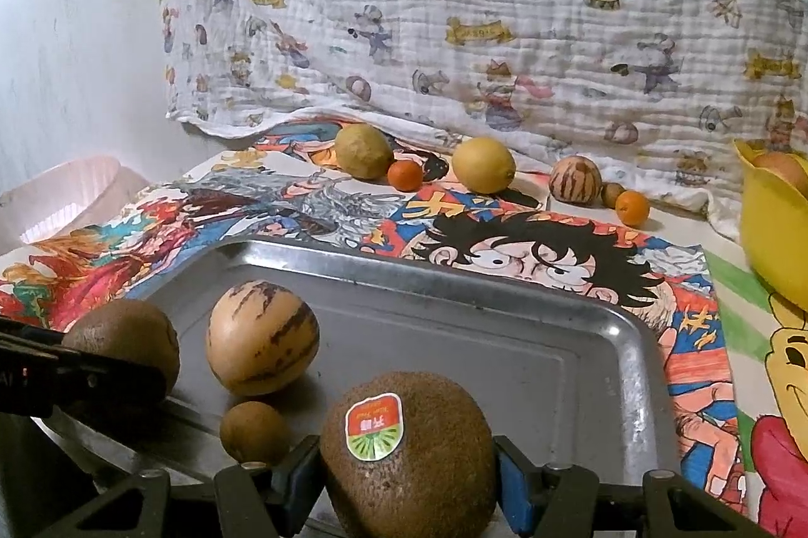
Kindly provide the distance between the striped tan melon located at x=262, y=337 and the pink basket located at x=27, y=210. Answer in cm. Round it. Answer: The distance is about 120 centimetres.
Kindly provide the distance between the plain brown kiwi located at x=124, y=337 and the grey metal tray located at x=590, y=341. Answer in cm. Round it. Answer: The distance is about 25 centimetres.
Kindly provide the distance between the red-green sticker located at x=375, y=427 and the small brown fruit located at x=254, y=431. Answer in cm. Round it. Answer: The distance is about 7 centimetres.
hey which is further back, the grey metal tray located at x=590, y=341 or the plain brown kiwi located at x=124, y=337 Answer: The grey metal tray, it's more distant.
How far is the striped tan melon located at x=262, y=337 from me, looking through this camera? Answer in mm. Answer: 193 millimetres or so.
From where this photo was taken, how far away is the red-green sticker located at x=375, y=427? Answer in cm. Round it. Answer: About 12 centimetres.
